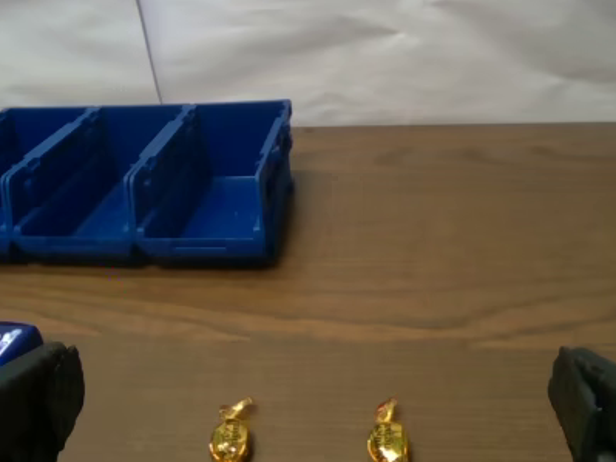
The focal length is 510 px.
The blue candy pack, left of the hand or right of it?

Left.

how far is the blue candy pack in front of gripper along the direction its pointing

Approximately 149 mm.

